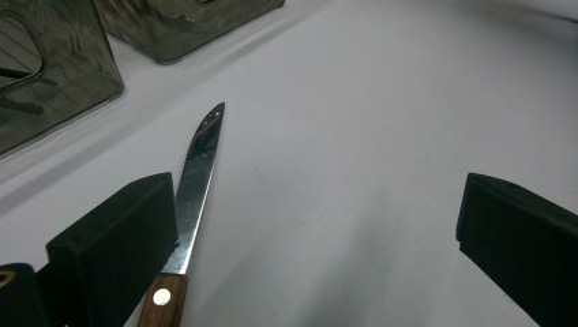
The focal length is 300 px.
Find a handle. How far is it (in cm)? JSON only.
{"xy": [162, 304], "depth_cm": 11.0}
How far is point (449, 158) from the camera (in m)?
0.18
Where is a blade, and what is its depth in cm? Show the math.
Position in the image: (198, 170)
Endpoints: (178, 184), (208, 191)
Apparent size = sqrt((208 - 178)^2 + (191 - 184)^2) = 31 px
True size ≈ 1.5 cm
Depth = focal length * true size / apparent size = 300 * 1.5 / 31 = 14.5 cm
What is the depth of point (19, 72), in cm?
13.3
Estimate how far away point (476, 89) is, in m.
0.23
